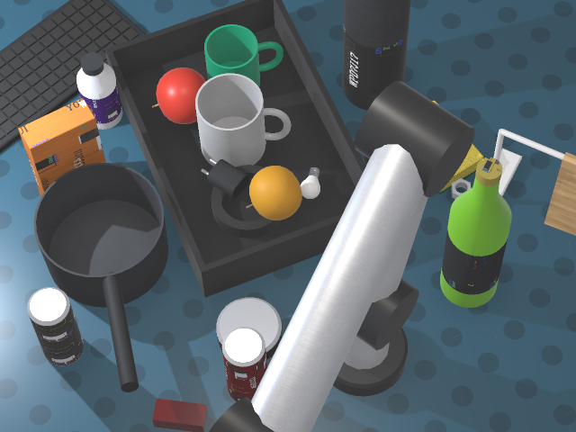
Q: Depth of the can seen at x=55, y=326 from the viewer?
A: about 1.91 m
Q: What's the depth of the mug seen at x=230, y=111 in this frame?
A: about 2.18 m
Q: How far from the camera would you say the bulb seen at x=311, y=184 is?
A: about 2.11 m
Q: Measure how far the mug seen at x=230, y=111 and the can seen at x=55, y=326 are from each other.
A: about 0.44 m
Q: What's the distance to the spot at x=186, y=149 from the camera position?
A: about 2.17 m
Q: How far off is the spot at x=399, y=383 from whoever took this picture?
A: about 2.00 m
